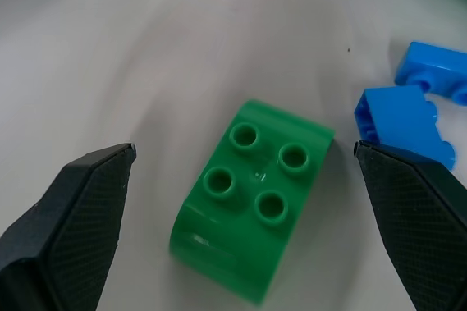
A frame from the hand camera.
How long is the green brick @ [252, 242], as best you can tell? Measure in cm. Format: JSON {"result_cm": 5.5}
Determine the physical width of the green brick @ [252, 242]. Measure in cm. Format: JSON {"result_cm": 3.0}
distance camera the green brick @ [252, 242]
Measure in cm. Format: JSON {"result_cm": 8.5}
